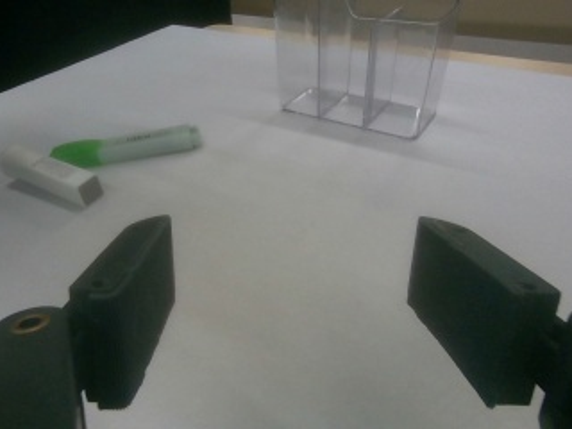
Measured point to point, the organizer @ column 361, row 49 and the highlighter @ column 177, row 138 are 15.5 centimetres apart.
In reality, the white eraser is 2.3 centimetres wide.
